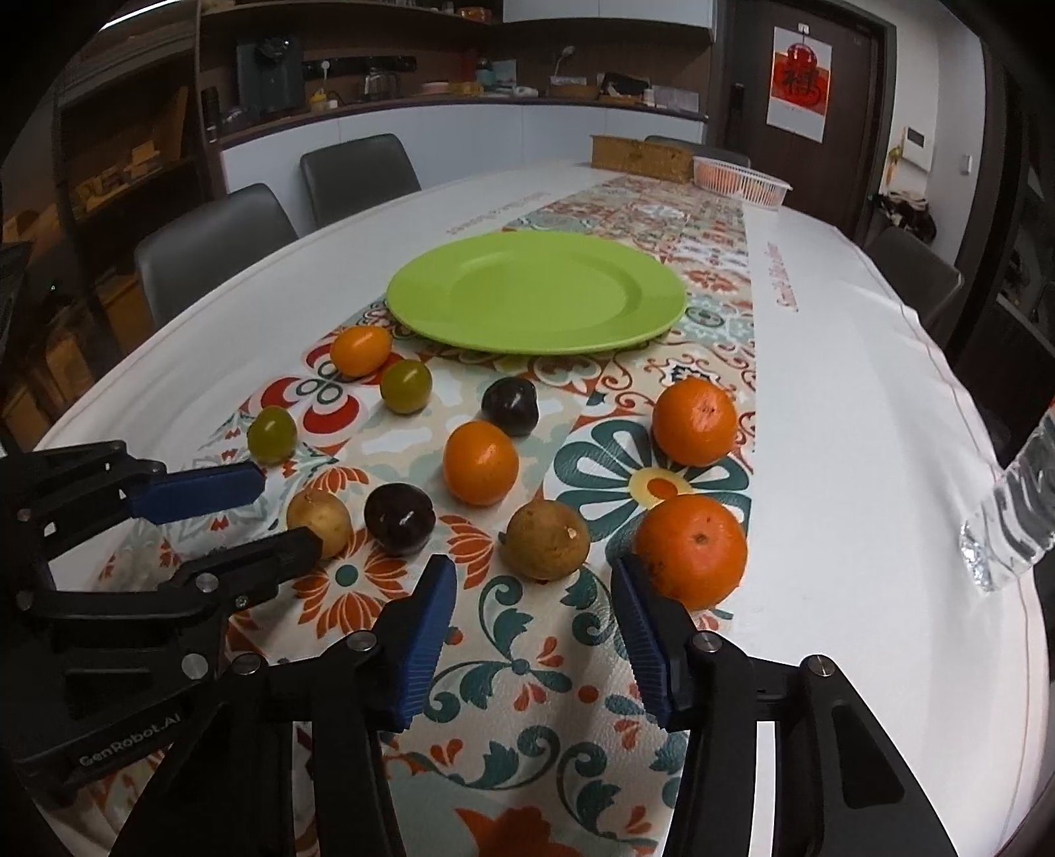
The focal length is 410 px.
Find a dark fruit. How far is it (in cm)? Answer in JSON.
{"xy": [401, 516], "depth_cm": 13.7}
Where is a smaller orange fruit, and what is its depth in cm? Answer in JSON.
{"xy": [481, 462], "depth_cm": 15.0}
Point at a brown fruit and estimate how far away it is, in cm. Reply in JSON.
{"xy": [547, 536], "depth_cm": 12.9}
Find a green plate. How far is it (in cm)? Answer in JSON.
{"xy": [503, 293], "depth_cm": 28.7}
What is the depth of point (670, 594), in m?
0.120
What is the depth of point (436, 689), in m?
0.114
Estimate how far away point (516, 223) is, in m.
0.439
